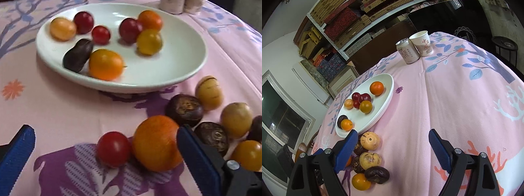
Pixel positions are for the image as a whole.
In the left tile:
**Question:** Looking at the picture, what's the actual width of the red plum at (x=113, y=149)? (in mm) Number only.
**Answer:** 29

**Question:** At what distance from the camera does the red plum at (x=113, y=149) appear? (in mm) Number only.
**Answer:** 135

